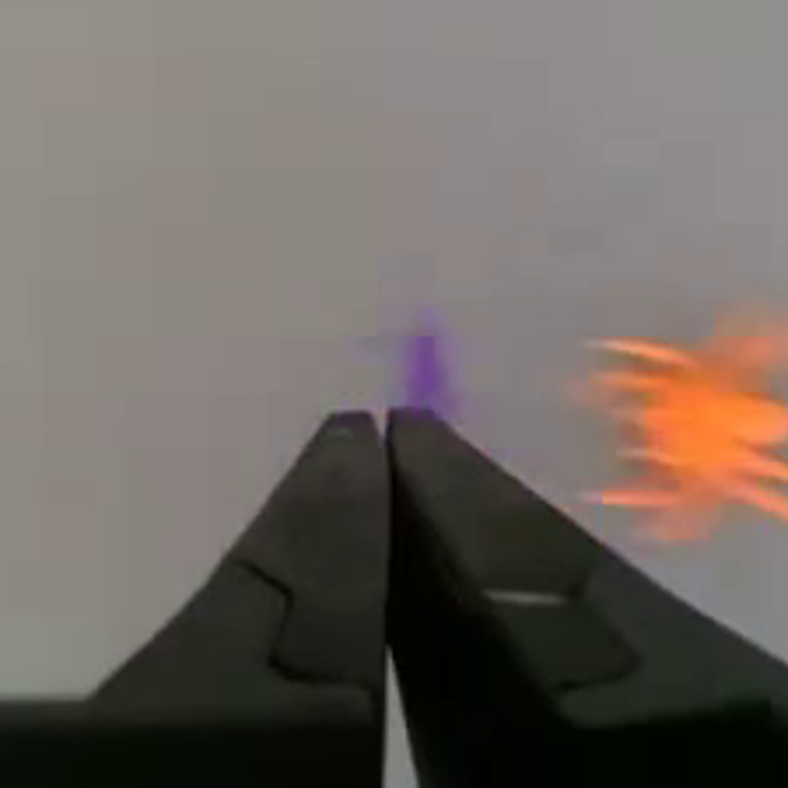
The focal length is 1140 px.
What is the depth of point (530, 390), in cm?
15.4
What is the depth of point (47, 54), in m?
0.17
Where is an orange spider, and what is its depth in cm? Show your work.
Location: (719, 425)
Edges: (718, 325), (731, 514)
Size in the image = sqrt((731 - 718)**2 + (514 - 325)**2) = 189 px
Actual size ~ 2.5 cm
Depth = focal length * actual size / size in the image = 1140 * 2.5 / 189 = 15.1 cm
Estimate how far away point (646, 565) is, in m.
0.15
